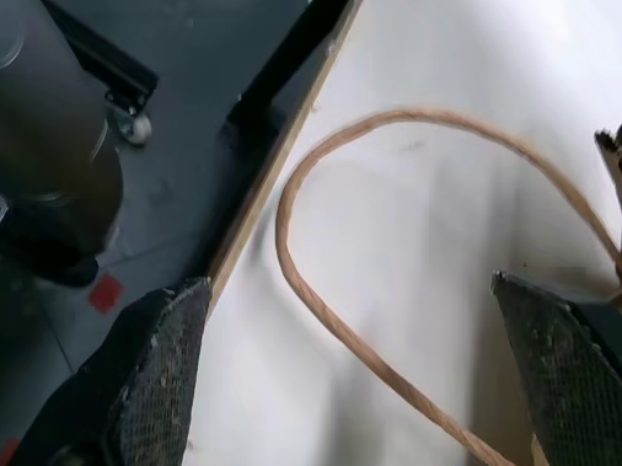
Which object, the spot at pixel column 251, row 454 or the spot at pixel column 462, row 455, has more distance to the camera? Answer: The spot at pixel column 462, row 455
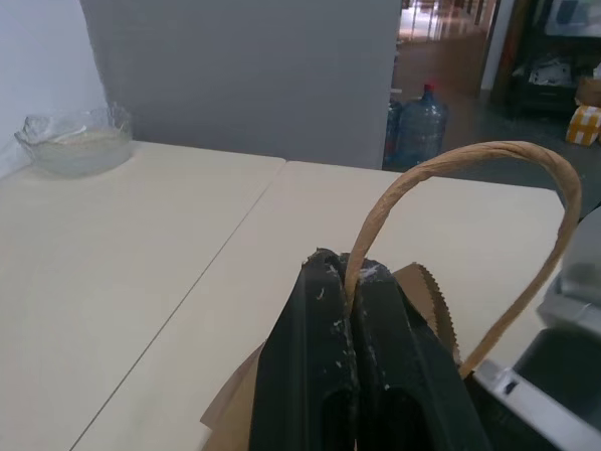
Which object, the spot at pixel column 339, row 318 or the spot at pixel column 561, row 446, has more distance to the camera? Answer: The spot at pixel column 561, row 446
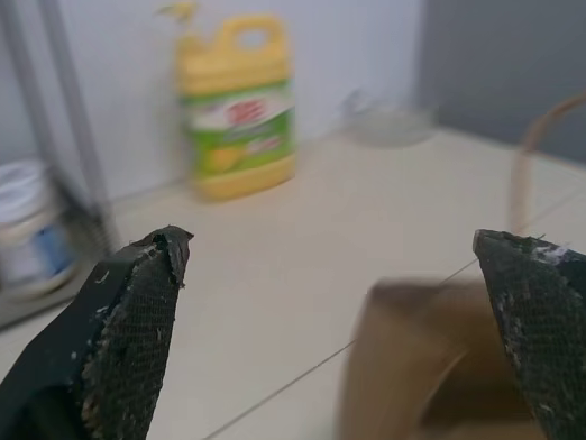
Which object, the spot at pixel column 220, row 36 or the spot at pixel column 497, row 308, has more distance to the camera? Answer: The spot at pixel column 220, row 36
